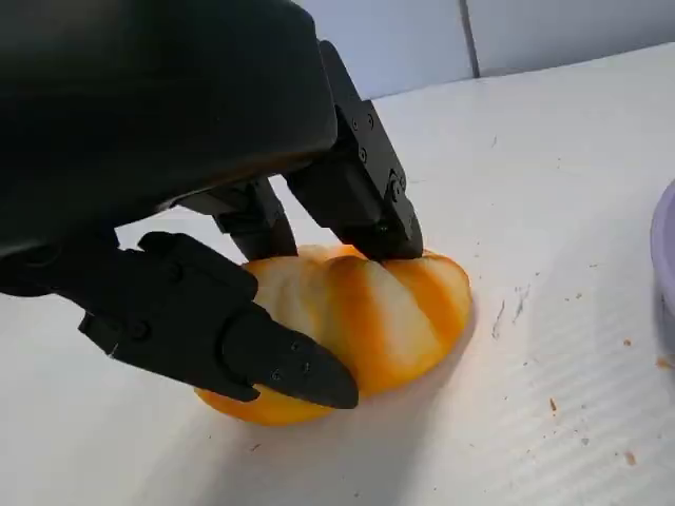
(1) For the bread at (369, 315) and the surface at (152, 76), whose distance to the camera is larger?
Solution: the bread at (369, 315)
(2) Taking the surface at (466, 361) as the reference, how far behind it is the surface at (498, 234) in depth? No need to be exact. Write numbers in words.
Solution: two inches
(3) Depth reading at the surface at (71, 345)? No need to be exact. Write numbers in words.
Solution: eleven inches
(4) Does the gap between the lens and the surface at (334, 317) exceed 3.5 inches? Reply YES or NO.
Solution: YES
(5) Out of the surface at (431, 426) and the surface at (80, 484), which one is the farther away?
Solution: the surface at (80, 484)
